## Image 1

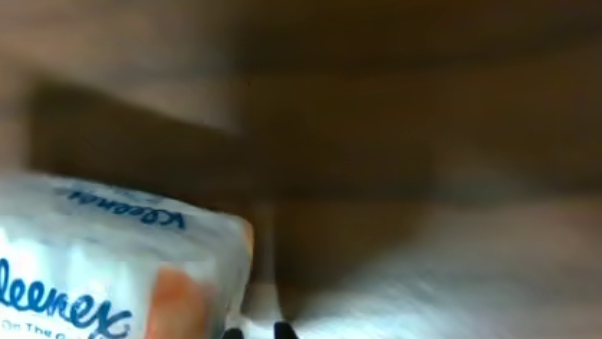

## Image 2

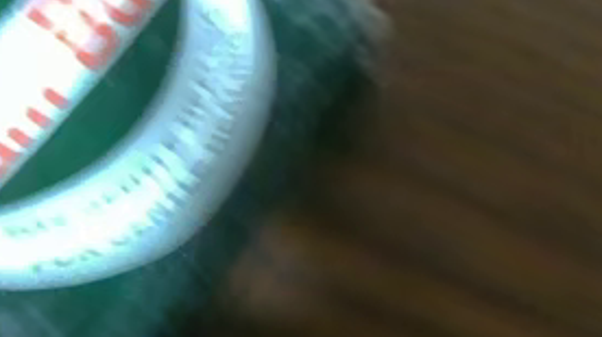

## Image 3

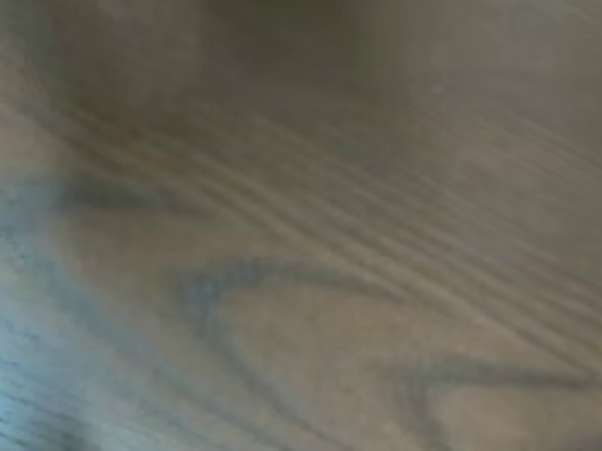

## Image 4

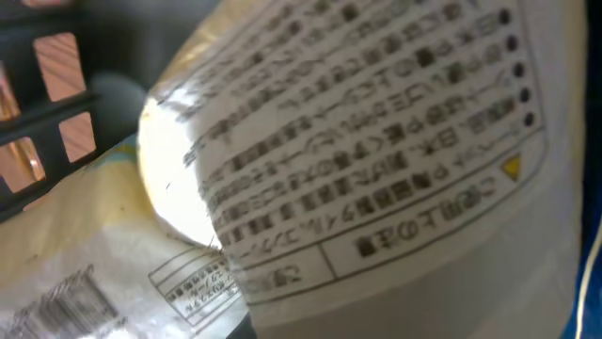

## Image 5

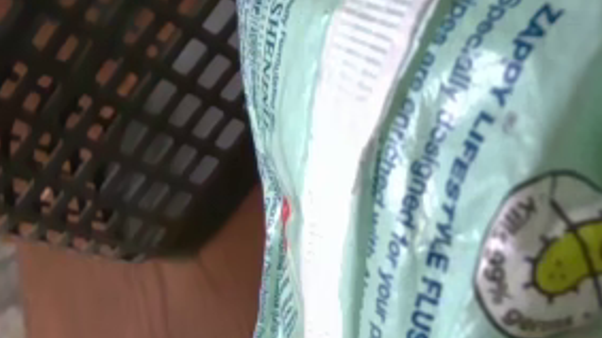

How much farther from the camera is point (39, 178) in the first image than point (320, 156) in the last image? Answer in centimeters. 2.1 centimeters
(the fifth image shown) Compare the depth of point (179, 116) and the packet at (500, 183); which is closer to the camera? The packet at (500, 183)
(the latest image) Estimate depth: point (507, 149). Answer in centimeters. Approx. 5.7 centimeters
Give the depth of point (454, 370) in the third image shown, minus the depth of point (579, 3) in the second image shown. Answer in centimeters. 26.3 centimeters
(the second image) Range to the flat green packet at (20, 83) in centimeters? Approx. 9.3 centimeters
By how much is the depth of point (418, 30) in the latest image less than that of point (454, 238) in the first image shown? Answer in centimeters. 2.6 centimeters
